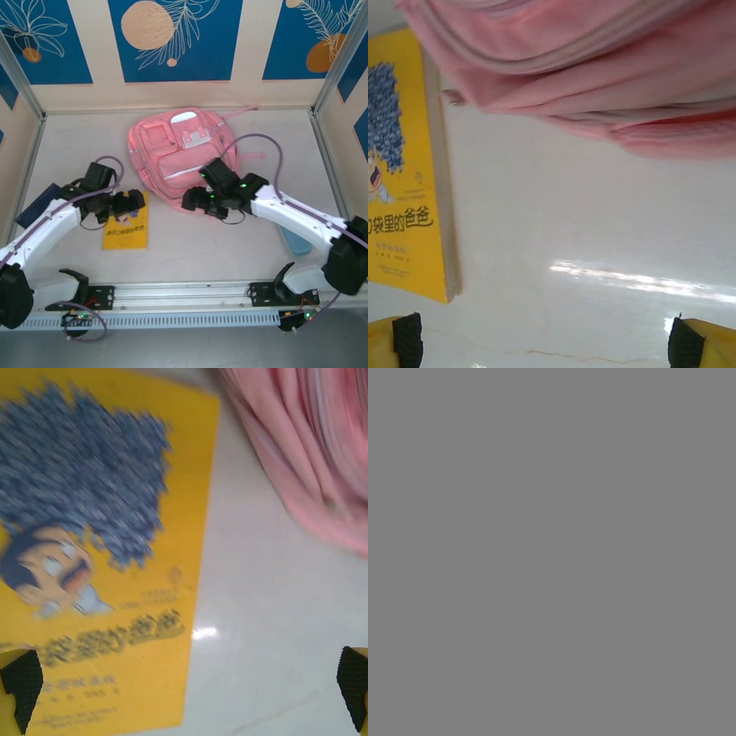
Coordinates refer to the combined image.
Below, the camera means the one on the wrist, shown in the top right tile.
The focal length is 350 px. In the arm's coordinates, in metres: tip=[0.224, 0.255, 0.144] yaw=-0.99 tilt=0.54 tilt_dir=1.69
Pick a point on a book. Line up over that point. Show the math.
Book: at (384, 168)
Spot straight below the gripper: (647, 224)
Gap right in the image ≈ -0.211 m
Gap up in the image ≈ 0.023 m
Image right, in the arm's axes = (cos(yaw), sin(yaw)) = (cos(-0.99), sin(-0.99)) = (0.549, -0.836)
Image up, in the arm's axes = (-sin(yaw), cos(yaw)) = (0.836, 0.549)
Move = gap right × image right + gap up × image up = -0.211 × (0.549, -0.836) + 0.023 × (0.836, 0.549) = (-0.097, 0.189) m
Target = tip + move = (0.224, 0.255) + (-0.097, 0.189) = (0.127, 0.444) m
Distance to move = √((-0.097)² + 0.189²) = 0.212 m
Lined up before the move (within 0.02 m)? 0.212 ≥ 0.02, so no
